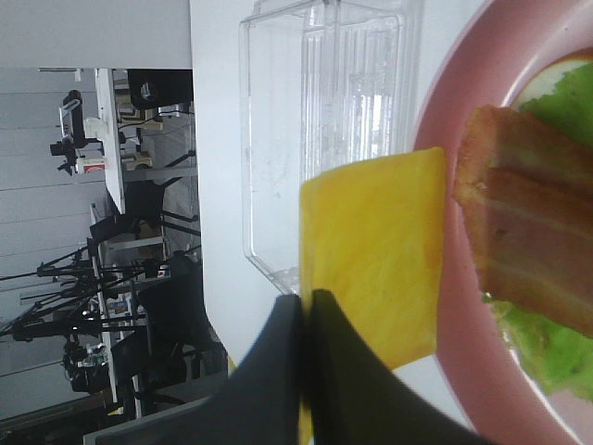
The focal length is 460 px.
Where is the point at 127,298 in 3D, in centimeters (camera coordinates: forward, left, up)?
(306.6, 111.4, -61.2)

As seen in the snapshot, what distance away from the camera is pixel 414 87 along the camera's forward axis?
0.828ft

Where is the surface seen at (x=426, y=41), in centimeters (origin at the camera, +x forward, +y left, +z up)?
(24.1, -6.7, 8.5)

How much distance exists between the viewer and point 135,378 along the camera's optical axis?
7.873 ft

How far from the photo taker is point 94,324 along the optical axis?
2782 mm

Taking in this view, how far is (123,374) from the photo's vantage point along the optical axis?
2.17m

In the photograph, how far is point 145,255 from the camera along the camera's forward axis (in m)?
3.96

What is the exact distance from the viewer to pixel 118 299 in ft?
9.98

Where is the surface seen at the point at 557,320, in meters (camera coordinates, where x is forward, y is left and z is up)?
(0.158, -0.088, -0.039)

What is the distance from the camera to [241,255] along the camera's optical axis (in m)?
0.55

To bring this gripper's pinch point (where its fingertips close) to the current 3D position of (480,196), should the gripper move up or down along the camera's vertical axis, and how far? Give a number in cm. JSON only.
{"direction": "up", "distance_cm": 3.5}

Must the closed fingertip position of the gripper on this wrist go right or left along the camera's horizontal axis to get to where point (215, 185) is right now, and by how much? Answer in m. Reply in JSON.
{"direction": "left", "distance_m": 0.108}

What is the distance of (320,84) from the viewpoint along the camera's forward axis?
0.34m

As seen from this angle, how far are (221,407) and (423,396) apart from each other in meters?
0.24

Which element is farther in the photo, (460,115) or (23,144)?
(23,144)

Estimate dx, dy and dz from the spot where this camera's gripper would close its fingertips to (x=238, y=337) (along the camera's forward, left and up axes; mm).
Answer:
(479, 75, -140)

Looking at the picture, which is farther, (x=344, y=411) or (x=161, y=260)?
(x=161, y=260)

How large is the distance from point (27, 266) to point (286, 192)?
4.08 metres

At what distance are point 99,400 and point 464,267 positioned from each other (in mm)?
3981

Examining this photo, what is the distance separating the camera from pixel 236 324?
60.1cm

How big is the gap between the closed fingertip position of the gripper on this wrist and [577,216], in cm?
9.7

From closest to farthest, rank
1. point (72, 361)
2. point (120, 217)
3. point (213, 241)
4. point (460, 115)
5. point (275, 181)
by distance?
point (460, 115) < point (275, 181) < point (213, 241) < point (120, 217) < point (72, 361)

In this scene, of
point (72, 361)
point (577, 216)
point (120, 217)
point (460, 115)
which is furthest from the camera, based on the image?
point (72, 361)

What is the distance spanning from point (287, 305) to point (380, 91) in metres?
0.20

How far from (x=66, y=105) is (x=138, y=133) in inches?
88.30

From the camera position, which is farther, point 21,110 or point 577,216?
point 21,110

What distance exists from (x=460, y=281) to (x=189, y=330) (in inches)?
75.72
